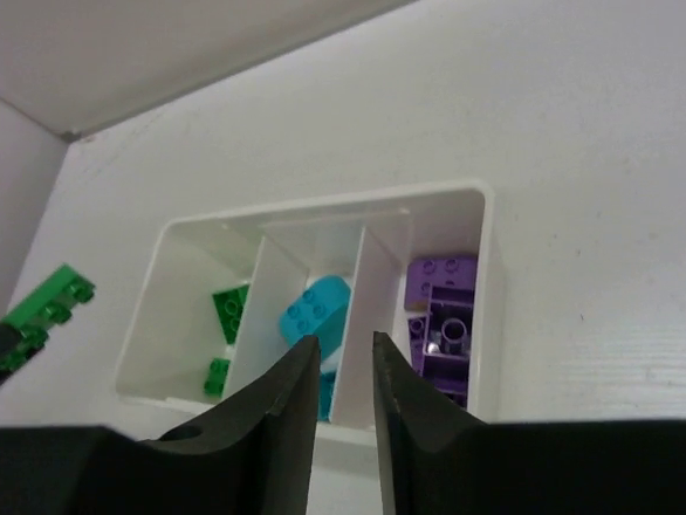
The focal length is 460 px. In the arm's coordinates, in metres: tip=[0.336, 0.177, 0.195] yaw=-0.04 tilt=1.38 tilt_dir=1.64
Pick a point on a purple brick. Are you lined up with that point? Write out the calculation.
Purple brick: pixel (454, 272)
Where the gripper would land if it went straight down: (487, 428)
Offset right in the image: about -0.002 m
Offset up in the image: about 0.097 m
Image right, in the arm's axes = (cos(yaw), sin(yaw)) = (cos(-0.04), sin(-0.04)) = (0.999, -0.040)
Image up, in the arm's axes = (-sin(yaw), cos(yaw)) = (0.040, 0.999)
Move = offset right * image right + offset up * image up = -0.002 * (0.999, -0.040) + 0.097 * (0.040, 0.999) = (0.002, 0.097) m
New position = tip + move = (0.336, 0.177) + (0.002, 0.097) = (0.338, 0.274) m
Length of the move = sqrt(0.002^2 + 0.097^2) = 0.097 m
Lined up (within 0.02 m)? 0.097 >= 0.02, so no
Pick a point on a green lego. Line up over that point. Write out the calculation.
Green lego: pixel (210, 389)
Where the gripper would land if it went straight down: (487, 428)
Offset right in the image: about -0.216 m
Offset up in the image: about 0.046 m
Image right, in the arm's axes = (cos(yaw), sin(yaw)) = (cos(-0.04), sin(-0.04)) = (0.999, -0.040)
Image up, in the arm's axes = (-sin(yaw), cos(yaw)) = (0.040, 0.999)
Move = offset right * image right + offset up * image up = -0.216 * (0.999, -0.040) + 0.046 * (0.040, 0.999) = (-0.214, 0.055) m
New position = tip + move = (0.336, 0.177) + (-0.214, 0.055) = (0.122, 0.232) m
Length of the move = sqrt((-0.214)^2 + 0.055^2) = 0.221 m
Lined up already (within 0.02 m)? 0.221 >= 0.02, so no
